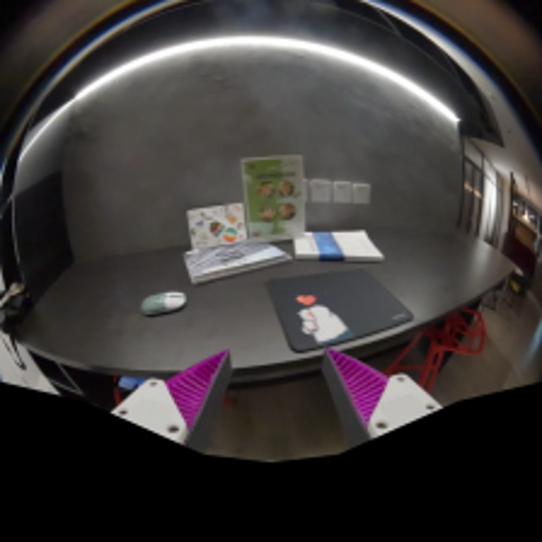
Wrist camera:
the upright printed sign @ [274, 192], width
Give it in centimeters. roughly 21.7 cm
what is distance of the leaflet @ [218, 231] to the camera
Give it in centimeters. roughly 76.2 cm
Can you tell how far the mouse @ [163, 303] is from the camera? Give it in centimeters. roughly 41.4 cm
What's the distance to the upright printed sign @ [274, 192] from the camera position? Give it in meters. roughly 0.710 m
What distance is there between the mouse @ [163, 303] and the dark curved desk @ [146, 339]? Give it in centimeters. roughly 9.7 cm
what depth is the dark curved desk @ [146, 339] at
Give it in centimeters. roughly 33.9 cm
